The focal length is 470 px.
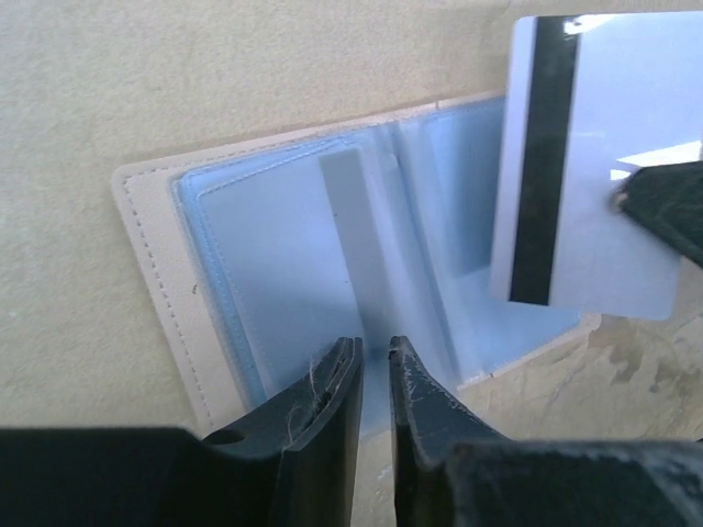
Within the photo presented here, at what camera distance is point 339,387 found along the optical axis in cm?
10.1

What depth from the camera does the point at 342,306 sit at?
0.159m

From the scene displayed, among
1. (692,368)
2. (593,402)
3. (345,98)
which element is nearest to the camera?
(345,98)

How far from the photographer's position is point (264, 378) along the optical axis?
153 mm

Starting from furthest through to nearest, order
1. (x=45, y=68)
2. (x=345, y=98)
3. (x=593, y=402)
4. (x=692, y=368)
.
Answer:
(x=692, y=368), (x=593, y=402), (x=345, y=98), (x=45, y=68)

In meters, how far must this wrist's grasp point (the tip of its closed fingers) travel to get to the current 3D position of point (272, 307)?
0.034

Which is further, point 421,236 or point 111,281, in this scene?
point 421,236

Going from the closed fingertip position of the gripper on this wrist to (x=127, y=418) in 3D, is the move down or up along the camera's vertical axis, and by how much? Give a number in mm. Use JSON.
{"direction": "down", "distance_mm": 19}

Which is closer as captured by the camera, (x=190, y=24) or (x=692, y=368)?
(x=190, y=24)

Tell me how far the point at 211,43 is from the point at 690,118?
135 millimetres

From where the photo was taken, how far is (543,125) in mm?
131

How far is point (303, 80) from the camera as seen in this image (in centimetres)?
14.9

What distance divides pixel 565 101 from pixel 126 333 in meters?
0.140

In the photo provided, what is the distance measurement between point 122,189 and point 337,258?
6.5 cm

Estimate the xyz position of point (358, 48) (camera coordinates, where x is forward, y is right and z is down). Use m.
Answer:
(0.153, 0.003, -0.069)

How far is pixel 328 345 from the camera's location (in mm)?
159

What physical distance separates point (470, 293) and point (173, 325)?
0.102 meters

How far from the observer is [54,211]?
5.18 inches

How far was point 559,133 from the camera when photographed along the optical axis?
0.427 feet

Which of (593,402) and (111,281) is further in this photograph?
(593,402)

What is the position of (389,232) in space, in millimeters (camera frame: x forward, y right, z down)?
(162, 13, -11)

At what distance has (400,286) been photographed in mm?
165

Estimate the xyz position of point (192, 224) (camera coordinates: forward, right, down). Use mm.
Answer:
(142, -46, -11)

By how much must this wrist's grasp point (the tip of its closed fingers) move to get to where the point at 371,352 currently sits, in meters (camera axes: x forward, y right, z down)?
(0.016, 0.000, 0.005)

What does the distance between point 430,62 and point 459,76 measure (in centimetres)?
1.2

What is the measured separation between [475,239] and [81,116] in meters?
0.128

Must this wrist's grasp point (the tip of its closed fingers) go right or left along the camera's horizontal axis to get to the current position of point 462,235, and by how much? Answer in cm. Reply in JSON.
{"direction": "right", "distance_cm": 3.4}
